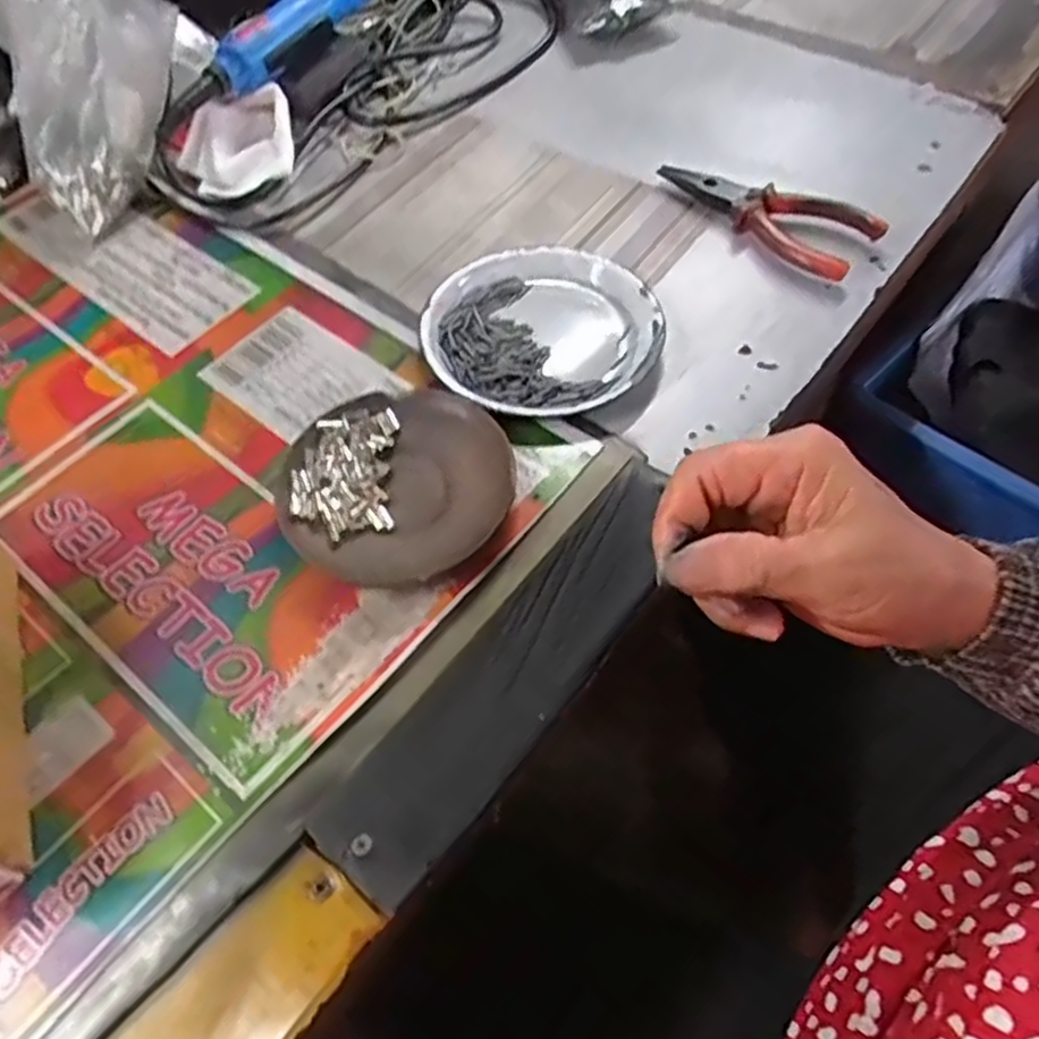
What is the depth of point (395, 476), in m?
0.39
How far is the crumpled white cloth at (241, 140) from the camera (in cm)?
55.0
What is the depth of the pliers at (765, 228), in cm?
50.2
